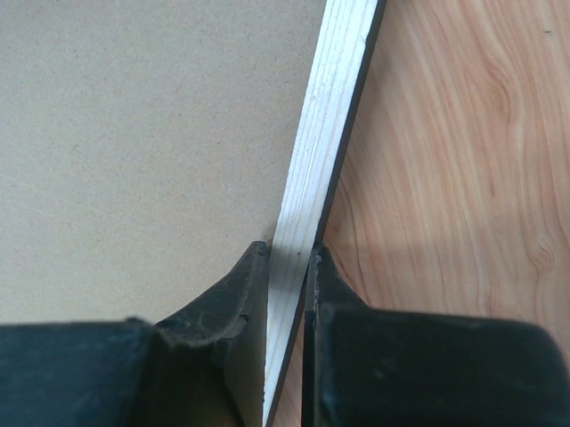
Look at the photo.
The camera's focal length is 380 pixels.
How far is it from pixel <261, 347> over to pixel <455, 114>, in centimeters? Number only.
9.8
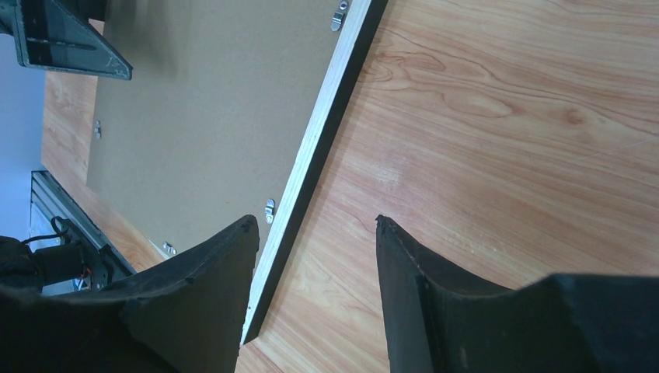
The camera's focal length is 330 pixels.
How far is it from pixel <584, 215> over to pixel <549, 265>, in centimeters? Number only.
3.4
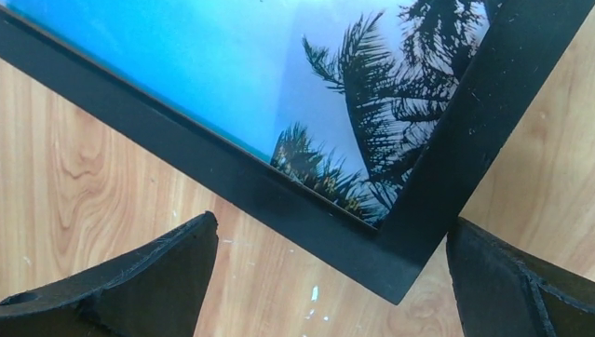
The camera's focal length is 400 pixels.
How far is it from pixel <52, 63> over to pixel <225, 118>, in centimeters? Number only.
8.9
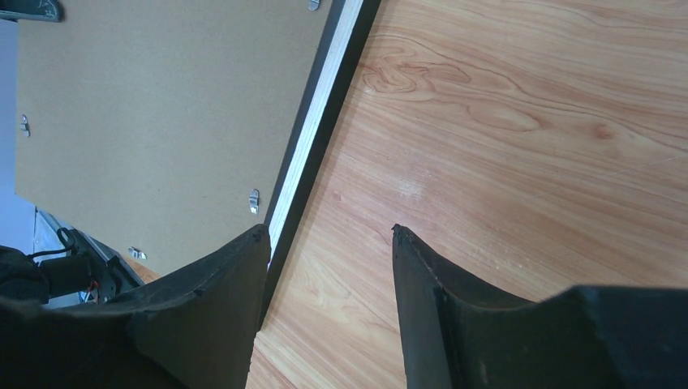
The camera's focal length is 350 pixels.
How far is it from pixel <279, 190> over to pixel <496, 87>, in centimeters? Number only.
18.2
